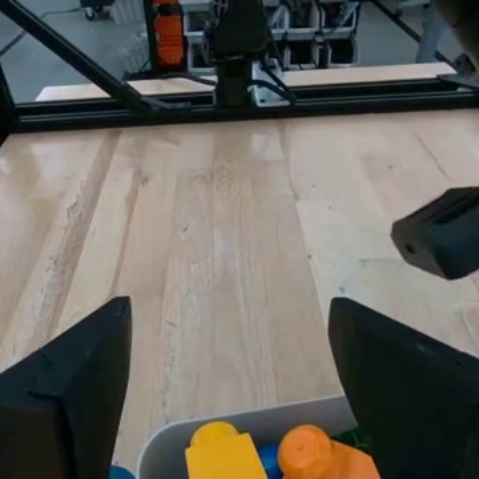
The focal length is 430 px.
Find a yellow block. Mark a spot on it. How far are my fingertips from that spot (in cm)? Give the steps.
Where the fingertips would meet: pixel (233, 315), depth ≈ 10.9 cm
Yellow block: pixel (221, 459), depth ≈ 19.0 cm
Ahead = object depth - fingertip depth = 19.0 - 10.9 = 8.1 cm
Right of the fingertips ≈ 0.3 cm
Down from the fingertips ≈ 7.8 cm
Straight-line distance = √(ahead² + right² + down²) = √(8.1² + 0.3² + 7.8²) = 11.2 cm
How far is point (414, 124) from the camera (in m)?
0.592
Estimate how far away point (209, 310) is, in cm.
37.9
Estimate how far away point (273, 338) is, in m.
0.352
